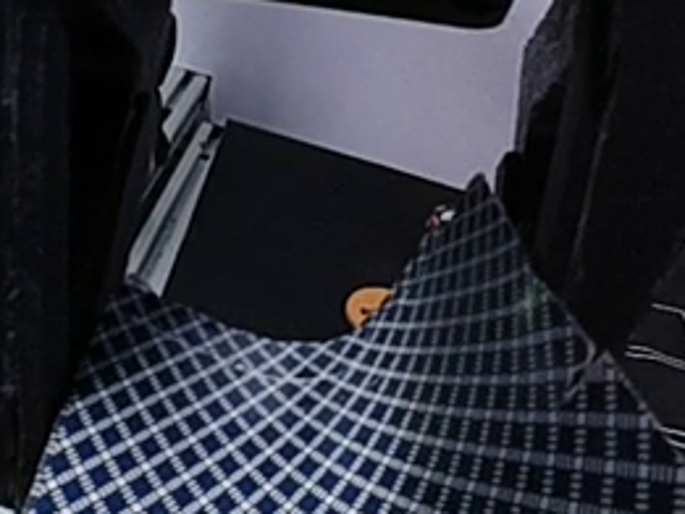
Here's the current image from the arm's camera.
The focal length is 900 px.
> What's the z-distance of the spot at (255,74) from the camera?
Roughly 69.7 centimetres from the viewpoint.
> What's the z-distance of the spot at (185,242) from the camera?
Roughly 51.2 centimetres from the viewpoint.
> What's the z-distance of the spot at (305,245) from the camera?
Roughly 54.5 centimetres from the viewpoint.
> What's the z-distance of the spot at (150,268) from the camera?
Roughly 47.9 centimetres from the viewpoint.
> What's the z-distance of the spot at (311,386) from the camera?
Roughly 8.5 centimetres from the viewpoint.
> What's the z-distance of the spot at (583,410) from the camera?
Roughly 7.3 centimetres from the viewpoint.
